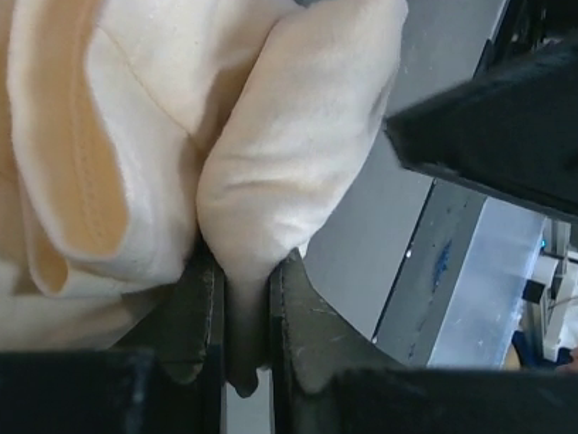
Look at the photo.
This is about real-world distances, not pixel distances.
Query: how far the point at <61, 207> from the point at <193, 277>
Result: 3.5 cm
Query: What's the distance between the point at <329, 51> and the point at <160, 291>?
Result: 6.2 cm
Query: Farther one, the point at <329, 51> or the point at <429, 290>?
Result: the point at <429, 290>
Query: Now find how far the point at <51, 200> is from the point at <459, 67>.
Result: 28.5 cm
